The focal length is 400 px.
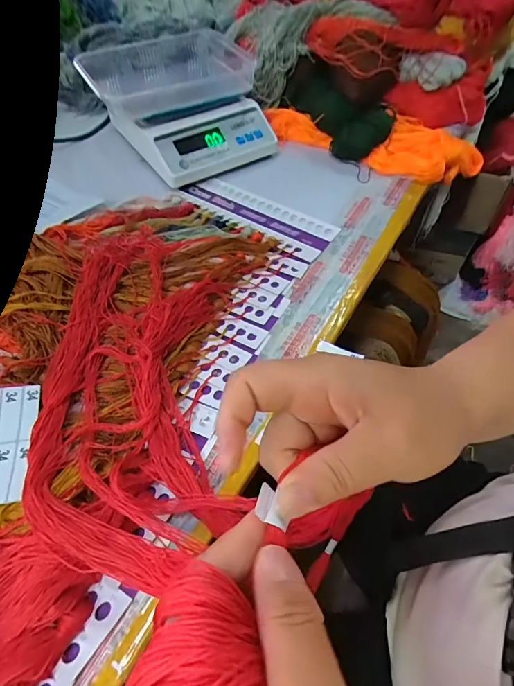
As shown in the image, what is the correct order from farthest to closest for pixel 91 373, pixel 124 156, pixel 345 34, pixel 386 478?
pixel 124 156 > pixel 345 34 > pixel 91 373 > pixel 386 478

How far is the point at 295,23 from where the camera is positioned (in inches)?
23.98

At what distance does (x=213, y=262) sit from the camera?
1.545 ft

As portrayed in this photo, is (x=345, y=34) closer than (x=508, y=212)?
Yes

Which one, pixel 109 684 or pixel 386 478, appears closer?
pixel 386 478

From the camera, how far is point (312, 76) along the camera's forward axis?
0.639m

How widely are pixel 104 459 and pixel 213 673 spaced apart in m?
0.245

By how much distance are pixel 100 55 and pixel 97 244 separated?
0.459m

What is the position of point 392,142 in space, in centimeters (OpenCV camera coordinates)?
(20.8, -30.8, 61.1)

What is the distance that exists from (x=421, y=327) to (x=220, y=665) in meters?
0.831

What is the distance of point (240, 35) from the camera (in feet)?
2.176

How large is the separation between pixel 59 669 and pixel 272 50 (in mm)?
789

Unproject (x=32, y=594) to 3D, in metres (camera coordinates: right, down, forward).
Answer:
(-0.151, 0.169, 0.267)

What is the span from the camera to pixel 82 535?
27.8cm

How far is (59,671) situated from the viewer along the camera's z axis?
0.870 feet

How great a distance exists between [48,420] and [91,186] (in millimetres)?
486

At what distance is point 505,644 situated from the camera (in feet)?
0.838

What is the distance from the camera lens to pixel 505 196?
1020 millimetres

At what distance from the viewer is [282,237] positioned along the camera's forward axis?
527 mm

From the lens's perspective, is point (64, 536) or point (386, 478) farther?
point (64, 536)

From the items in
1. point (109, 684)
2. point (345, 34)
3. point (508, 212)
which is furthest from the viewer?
point (508, 212)

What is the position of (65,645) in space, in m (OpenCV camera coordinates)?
(-0.129, 0.204, 0.269)

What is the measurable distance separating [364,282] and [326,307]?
0.062 m
